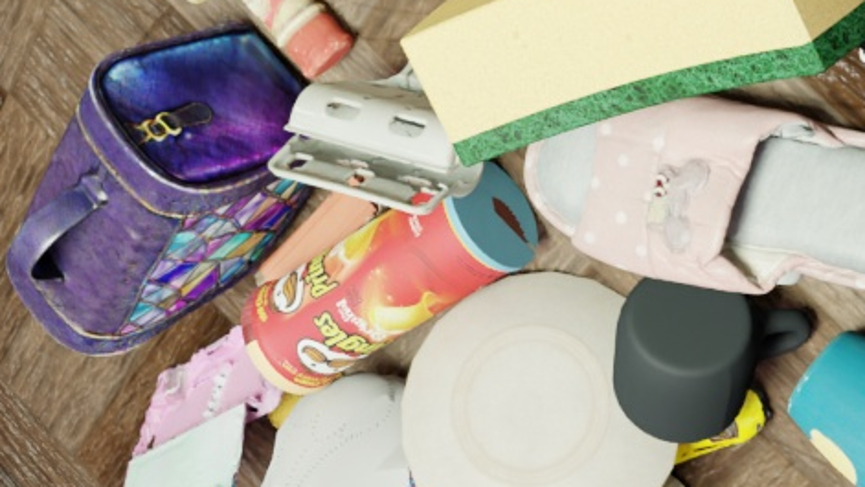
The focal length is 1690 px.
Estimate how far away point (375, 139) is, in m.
1.020
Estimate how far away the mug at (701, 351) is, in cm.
102.9
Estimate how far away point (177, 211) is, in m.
1.107
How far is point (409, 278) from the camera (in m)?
1.112
